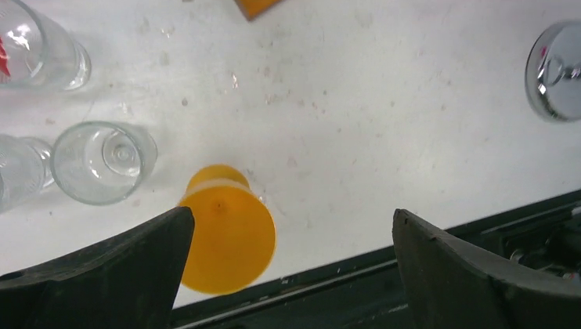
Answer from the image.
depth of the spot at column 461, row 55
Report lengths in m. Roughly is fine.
It's roughly 0.46 m from the lens.
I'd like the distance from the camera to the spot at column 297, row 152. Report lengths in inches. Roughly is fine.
Estimated at 17 in.
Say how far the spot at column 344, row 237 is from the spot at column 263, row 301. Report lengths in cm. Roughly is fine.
My estimate is 14 cm.
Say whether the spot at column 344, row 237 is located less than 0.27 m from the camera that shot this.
no
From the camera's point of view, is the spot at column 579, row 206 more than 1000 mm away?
no
